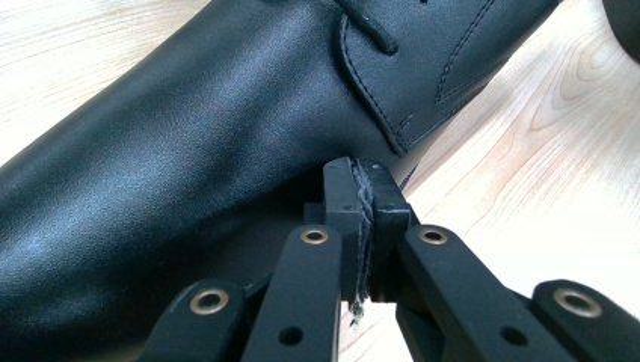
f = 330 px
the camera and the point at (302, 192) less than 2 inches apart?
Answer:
No.
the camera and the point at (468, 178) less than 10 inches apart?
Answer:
Yes.
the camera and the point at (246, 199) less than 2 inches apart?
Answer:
No.
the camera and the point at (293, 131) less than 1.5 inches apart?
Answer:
No.
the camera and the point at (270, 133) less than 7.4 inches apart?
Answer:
Yes.
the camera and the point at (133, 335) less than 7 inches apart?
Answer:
Yes.
